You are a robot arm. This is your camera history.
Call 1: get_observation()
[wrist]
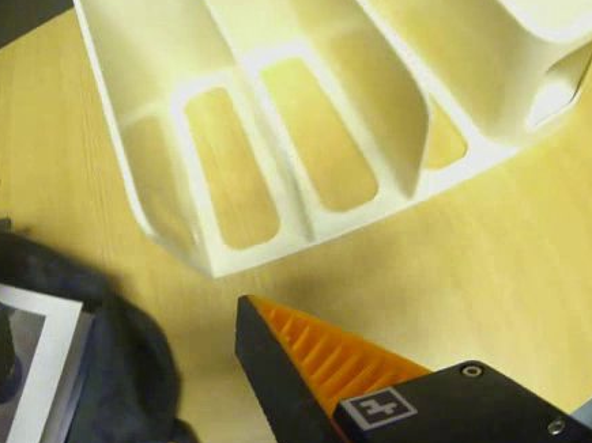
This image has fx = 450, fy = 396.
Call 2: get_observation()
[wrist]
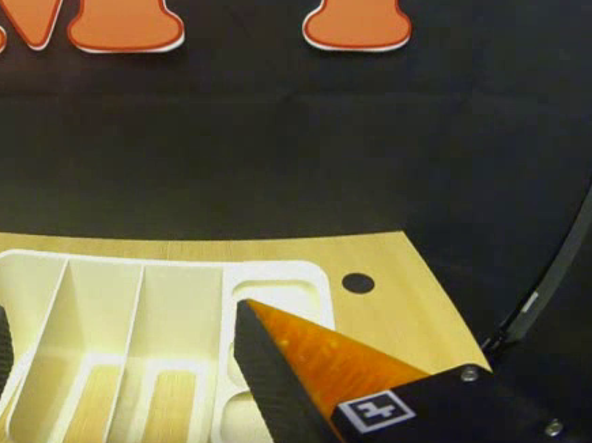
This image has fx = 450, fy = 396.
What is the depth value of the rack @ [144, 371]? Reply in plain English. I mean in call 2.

It's about 463 millimeters away.

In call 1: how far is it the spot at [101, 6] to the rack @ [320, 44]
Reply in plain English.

My estimate is 204 millimeters.

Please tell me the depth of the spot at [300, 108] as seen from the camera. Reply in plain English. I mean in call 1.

It's roughly 363 millimeters from the lens.

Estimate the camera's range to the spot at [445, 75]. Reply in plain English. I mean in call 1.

Roughly 342 millimeters from the viewpoint.

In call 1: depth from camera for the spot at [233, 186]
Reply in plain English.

The spot at [233, 186] sits about 341 millimeters away.

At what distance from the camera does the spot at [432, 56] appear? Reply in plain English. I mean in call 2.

567 millimeters from the camera.

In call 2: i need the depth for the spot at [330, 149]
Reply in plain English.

Around 639 millimeters.

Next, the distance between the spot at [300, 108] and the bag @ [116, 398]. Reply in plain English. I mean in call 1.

~289 millimeters

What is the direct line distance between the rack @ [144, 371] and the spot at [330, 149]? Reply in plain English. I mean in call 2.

About 419 millimeters.

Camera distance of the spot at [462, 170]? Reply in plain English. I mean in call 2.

Somewhere near 712 millimeters.

